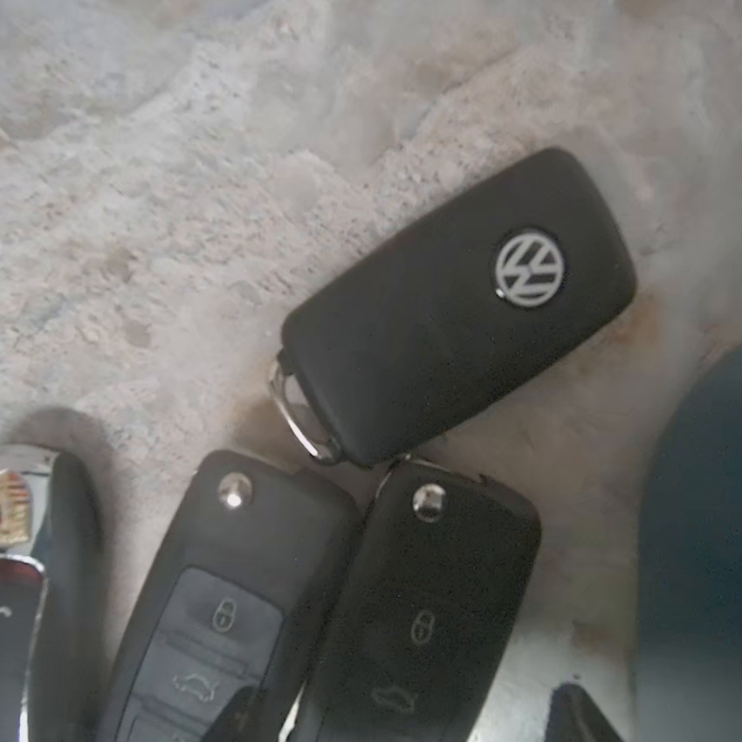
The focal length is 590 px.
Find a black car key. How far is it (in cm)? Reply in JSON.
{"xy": [441, 571], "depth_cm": 10.8}
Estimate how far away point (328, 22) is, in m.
0.123
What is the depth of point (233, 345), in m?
0.126
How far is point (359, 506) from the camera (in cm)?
12.5
